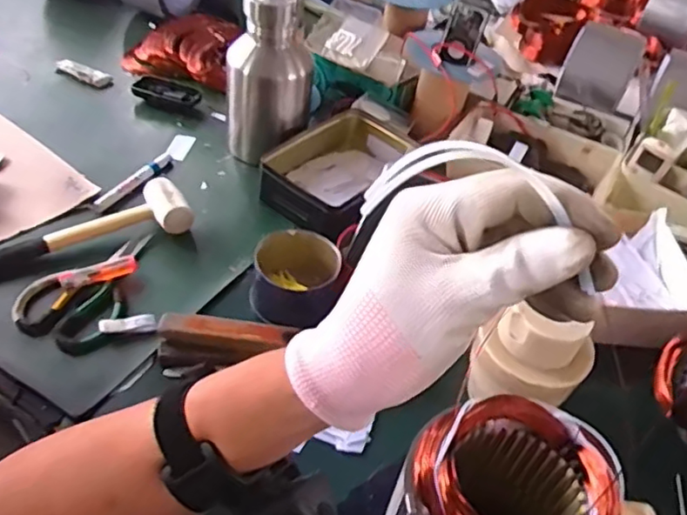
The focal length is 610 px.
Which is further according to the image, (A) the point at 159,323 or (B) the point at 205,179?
(B) the point at 205,179

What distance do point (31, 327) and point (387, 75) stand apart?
2.285ft

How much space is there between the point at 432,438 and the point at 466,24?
693mm

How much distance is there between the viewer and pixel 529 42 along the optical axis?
1.33 metres

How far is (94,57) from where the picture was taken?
1270 mm

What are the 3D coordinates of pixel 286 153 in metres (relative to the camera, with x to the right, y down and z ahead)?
(-0.082, -0.149, 0.872)

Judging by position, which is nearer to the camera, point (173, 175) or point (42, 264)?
point (42, 264)

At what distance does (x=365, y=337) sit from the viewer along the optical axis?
0.26m

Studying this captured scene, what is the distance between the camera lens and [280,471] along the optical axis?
33.9 cm

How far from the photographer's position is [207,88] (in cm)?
106.3

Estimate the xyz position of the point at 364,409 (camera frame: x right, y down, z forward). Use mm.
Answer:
(9, 68, 273)

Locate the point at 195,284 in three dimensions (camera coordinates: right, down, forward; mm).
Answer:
(-180, 32, 741)

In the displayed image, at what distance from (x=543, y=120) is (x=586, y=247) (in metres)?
0.83

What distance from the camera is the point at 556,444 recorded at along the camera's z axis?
0.47m

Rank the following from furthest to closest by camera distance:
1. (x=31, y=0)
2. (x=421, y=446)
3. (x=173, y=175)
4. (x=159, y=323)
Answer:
(x=31, y=0)
(x=173, y=175)
(x=159, y=323)
(x=421, y=446)

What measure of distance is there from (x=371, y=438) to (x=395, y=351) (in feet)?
1.29

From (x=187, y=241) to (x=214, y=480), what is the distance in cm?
51.3

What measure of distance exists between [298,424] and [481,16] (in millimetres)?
805

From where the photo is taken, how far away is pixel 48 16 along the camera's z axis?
4.040 ft

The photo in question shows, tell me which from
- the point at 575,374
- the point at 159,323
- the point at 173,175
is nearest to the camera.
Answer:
the point at 575,374

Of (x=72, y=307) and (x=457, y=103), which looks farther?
(x=457, y=103)

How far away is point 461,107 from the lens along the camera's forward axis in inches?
39.68

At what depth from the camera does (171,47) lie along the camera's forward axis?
1.08 metres
